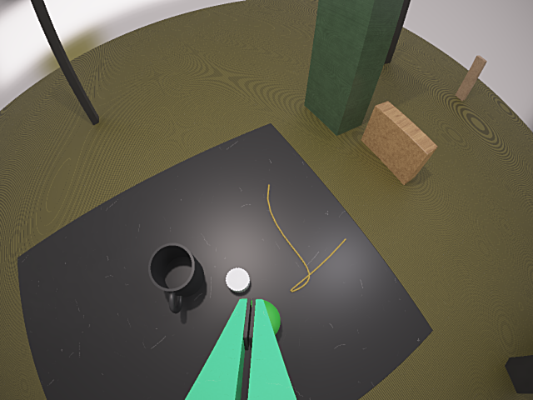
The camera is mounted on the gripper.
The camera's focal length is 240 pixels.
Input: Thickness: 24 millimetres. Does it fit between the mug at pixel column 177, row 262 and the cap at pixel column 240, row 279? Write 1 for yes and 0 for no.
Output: 1
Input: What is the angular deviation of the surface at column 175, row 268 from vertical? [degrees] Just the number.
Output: 90
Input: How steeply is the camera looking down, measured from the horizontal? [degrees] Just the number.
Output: 60
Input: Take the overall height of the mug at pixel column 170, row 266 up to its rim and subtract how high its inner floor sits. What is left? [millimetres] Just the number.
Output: 59
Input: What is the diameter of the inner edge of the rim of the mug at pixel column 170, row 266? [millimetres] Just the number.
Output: 69
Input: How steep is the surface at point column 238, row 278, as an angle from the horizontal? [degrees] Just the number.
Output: 0
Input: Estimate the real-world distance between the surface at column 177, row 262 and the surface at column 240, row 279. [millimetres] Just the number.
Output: 117
